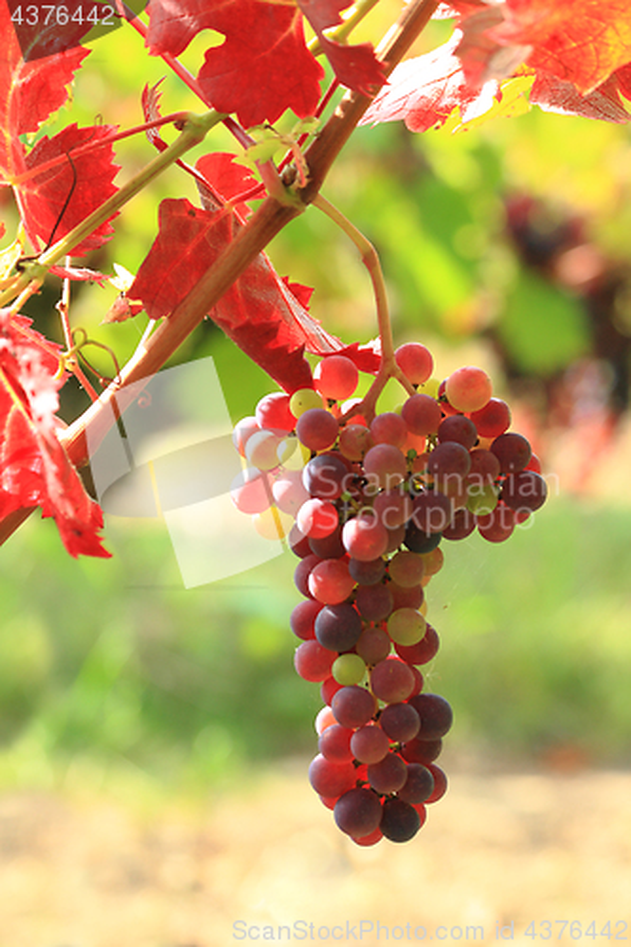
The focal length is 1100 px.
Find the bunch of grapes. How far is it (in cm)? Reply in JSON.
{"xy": [381, 563], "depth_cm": 36.2}
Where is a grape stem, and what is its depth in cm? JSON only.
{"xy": [381, 309], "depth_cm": 35.3}
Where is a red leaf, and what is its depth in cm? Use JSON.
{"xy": [232, 313], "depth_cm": 37.9}
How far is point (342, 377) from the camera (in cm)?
36.7
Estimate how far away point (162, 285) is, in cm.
35.7
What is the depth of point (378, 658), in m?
0.376
